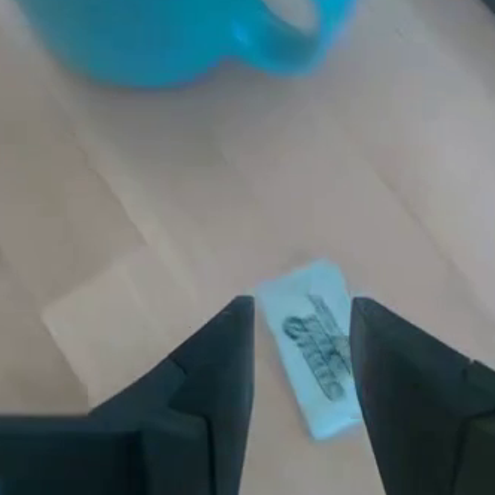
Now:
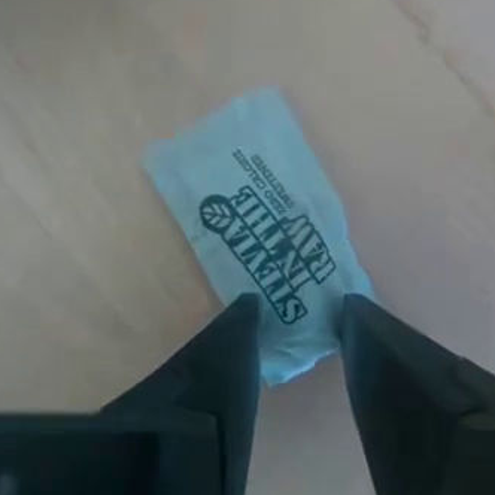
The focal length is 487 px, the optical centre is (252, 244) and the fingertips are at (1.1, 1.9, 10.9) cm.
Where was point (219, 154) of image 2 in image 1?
[299, 293]
